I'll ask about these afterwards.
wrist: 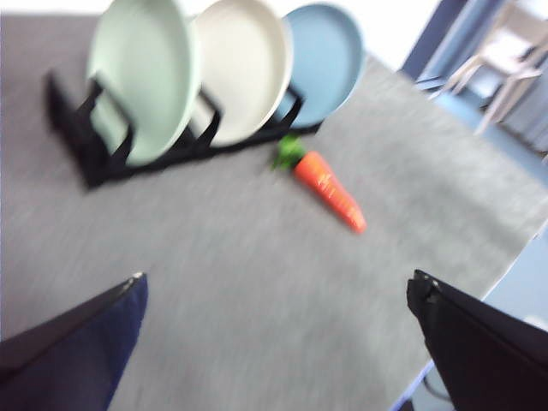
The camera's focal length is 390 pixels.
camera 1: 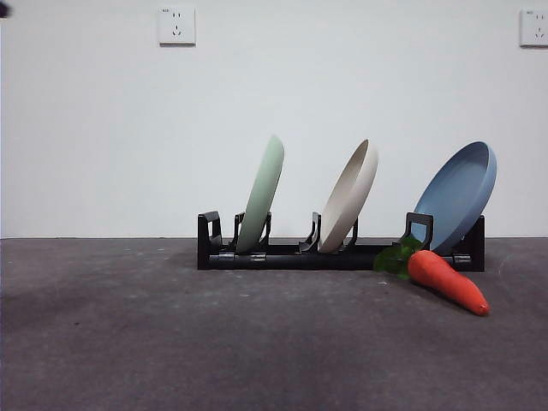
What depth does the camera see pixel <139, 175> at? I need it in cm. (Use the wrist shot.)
49.3 cm
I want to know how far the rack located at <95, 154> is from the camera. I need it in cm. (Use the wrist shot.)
45.3 cm
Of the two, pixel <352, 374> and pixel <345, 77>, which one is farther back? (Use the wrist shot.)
pixel <345, 77>
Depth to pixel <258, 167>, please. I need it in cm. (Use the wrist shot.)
58.1 cm
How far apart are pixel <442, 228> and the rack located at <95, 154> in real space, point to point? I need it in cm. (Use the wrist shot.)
51.7 cm
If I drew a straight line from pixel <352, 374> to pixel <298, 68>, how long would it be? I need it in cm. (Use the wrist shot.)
46.8 cm
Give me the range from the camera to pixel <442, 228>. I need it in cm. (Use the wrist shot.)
62.9 cm
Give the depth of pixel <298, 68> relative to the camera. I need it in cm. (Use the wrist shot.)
64.0 cm
